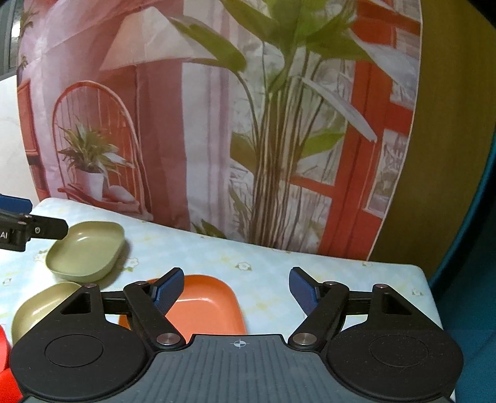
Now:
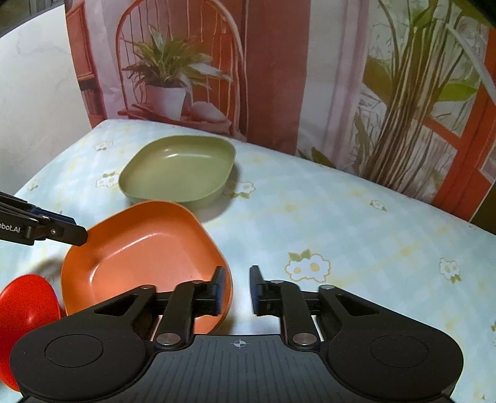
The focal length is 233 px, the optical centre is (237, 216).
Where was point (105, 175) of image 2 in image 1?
[40, 252]
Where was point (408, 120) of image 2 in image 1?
[275, 182]
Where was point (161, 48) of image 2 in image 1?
[83, 137]
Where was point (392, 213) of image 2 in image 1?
[258, 271]
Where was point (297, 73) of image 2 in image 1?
[178, 158]
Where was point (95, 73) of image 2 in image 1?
[38, 151]
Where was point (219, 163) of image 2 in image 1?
[115, 244]
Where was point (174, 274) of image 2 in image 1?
hidden
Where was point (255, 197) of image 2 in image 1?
[137, 270]
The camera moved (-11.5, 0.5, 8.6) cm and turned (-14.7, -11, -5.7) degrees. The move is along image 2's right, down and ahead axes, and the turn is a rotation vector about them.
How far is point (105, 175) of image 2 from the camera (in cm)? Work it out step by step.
Match in image 1: (40, 252)
Lens distortion: too large to triangulate
Depth by eye ≈ 32.8 cm
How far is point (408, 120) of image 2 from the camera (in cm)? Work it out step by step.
Match in image 1: (275, 182)
Lens distortion: too large to triangulate
Depth by eye ≈ 26.2 cm
